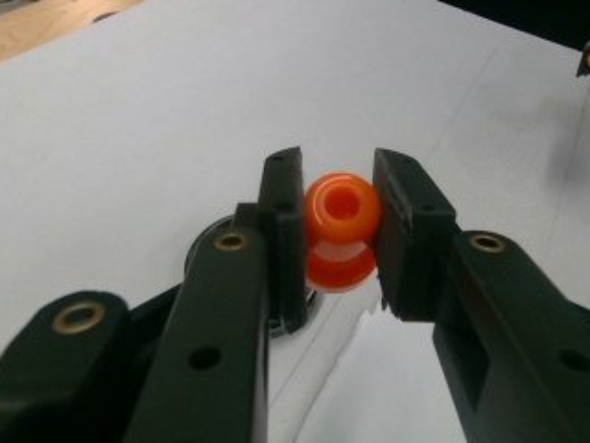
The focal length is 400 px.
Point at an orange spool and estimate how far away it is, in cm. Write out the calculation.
Position in the image: (340, 198)
Endpoints: (342, 174), (342, 290)
Span in the image = 290 - 174 = 116 px
Actual span ~ 3.0 cm
Depth = focal length * actual span / span in the image = 400 * 3.0 / 116 = 10.3 cm
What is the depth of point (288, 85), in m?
0.313
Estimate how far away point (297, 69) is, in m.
0.329
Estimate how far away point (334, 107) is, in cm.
30.4
